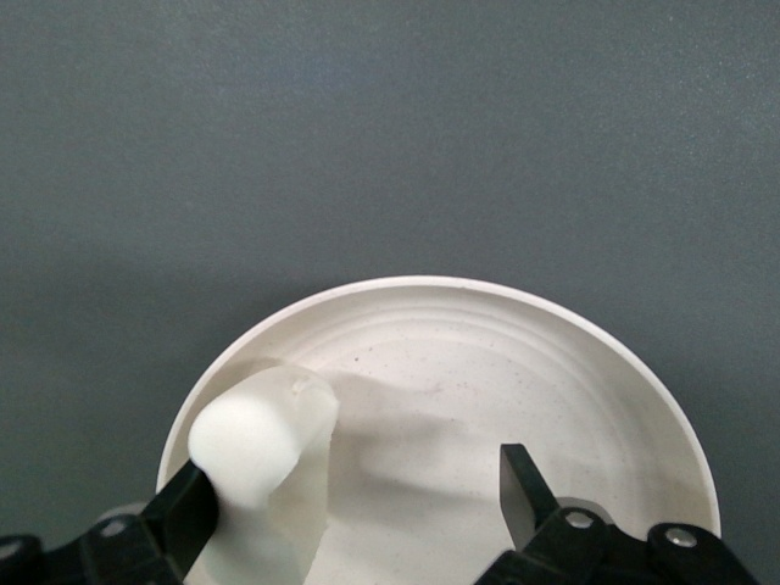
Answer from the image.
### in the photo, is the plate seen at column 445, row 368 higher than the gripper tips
yes

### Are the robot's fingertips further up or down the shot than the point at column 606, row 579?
up

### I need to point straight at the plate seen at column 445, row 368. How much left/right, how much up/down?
30 millimeters to the right; 34 millimeters up

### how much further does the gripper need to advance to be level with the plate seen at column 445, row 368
17 millimeters

